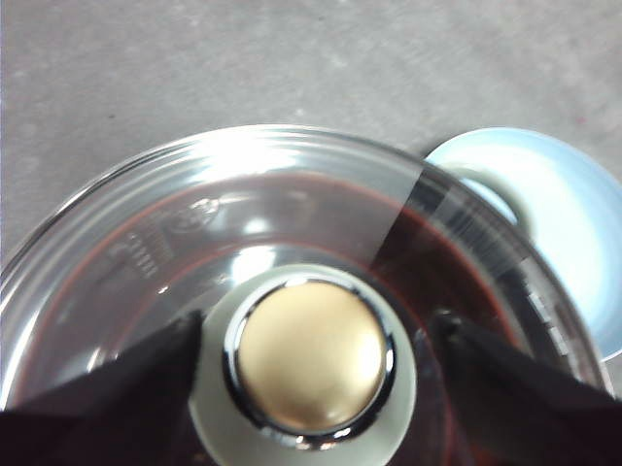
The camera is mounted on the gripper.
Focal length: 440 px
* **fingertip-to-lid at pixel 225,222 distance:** 0.105 m
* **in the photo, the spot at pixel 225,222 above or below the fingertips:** above
